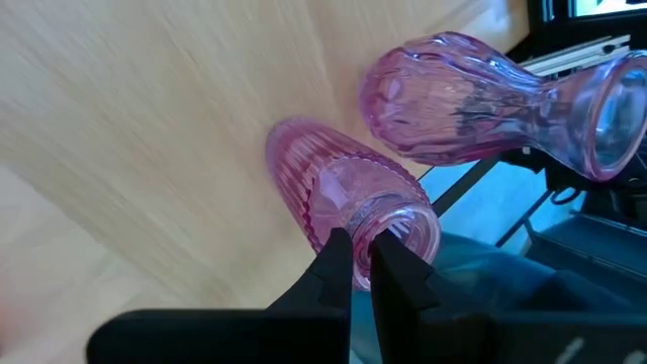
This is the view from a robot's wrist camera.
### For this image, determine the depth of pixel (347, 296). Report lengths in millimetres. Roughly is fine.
63mm

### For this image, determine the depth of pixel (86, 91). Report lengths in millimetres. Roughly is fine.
217mm

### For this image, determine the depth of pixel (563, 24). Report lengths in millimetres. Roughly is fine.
389mm

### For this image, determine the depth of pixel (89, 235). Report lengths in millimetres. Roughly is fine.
254mm

